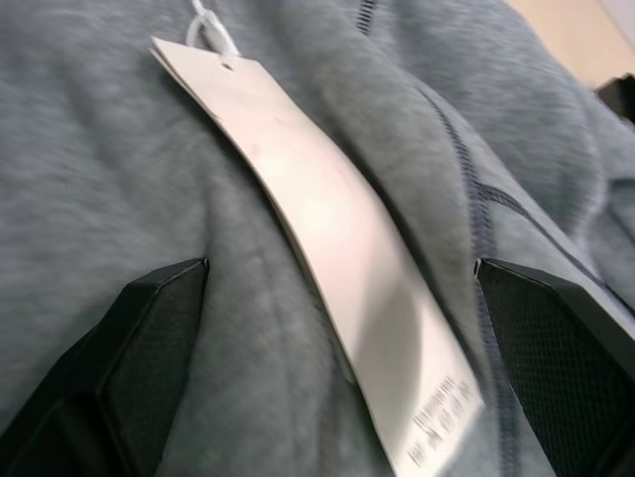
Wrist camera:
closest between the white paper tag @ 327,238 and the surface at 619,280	white paper tag @ 327,238
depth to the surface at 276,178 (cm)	10.0
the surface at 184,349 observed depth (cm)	8.2
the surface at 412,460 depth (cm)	9.3
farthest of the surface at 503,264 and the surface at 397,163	surface at 397,163
